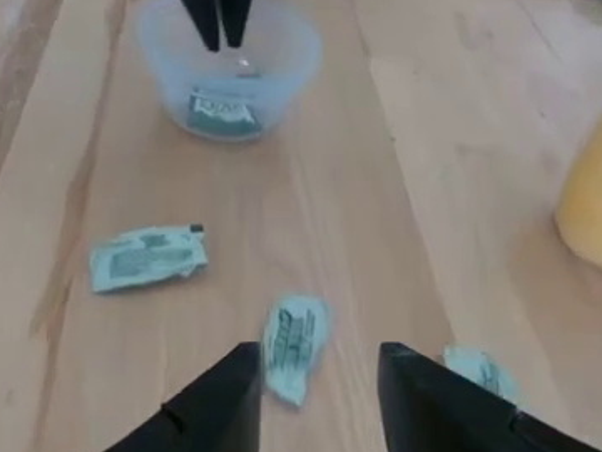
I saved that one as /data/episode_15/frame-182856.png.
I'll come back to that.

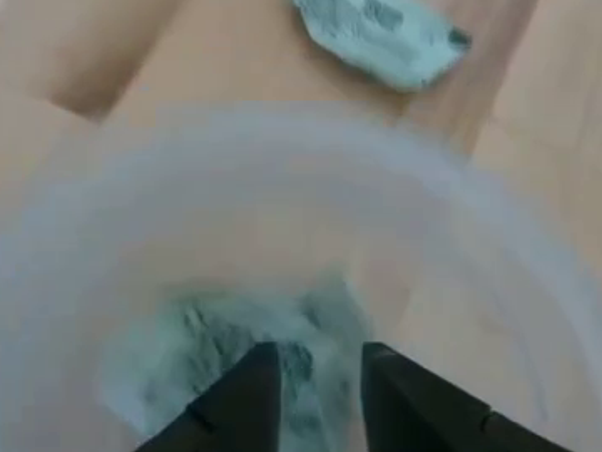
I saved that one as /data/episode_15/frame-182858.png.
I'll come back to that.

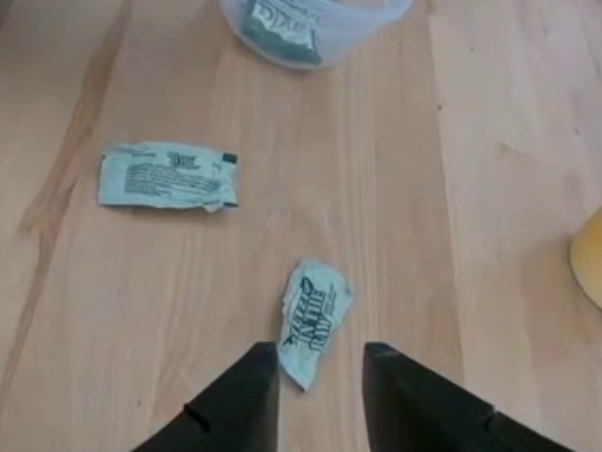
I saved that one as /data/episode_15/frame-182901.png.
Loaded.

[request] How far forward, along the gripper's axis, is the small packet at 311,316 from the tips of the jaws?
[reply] 4.3 inches.
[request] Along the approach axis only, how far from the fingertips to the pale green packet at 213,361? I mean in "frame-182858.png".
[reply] 0.8 inches.
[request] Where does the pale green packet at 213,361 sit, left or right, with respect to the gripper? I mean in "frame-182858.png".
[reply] Left.
